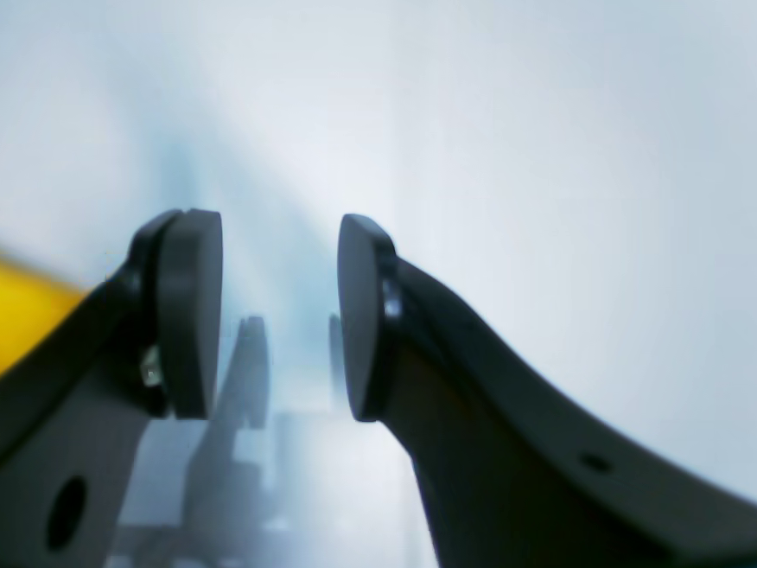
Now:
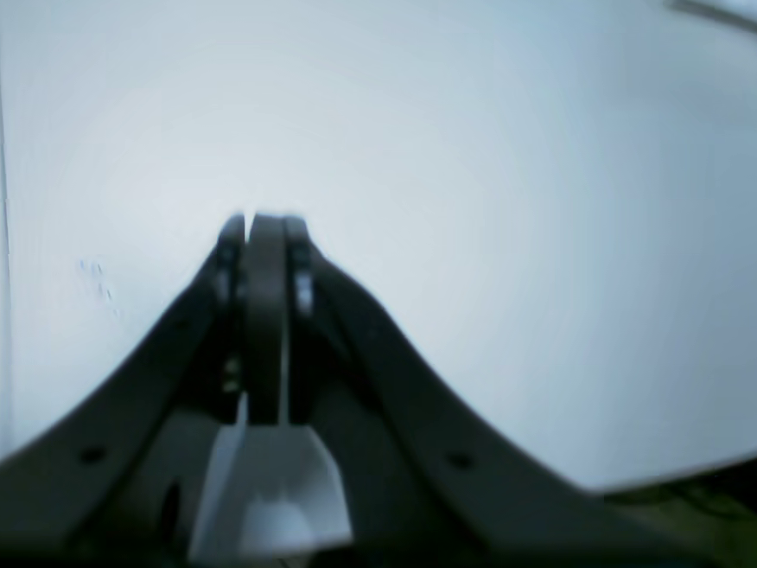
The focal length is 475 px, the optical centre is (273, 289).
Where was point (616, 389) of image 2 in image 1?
out of view
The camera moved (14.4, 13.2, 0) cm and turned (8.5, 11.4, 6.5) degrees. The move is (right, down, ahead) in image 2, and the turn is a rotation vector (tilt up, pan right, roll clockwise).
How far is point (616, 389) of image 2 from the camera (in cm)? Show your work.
Match in image 1: out of view, so can't triangulate
Depth ≈ 24.3 cm
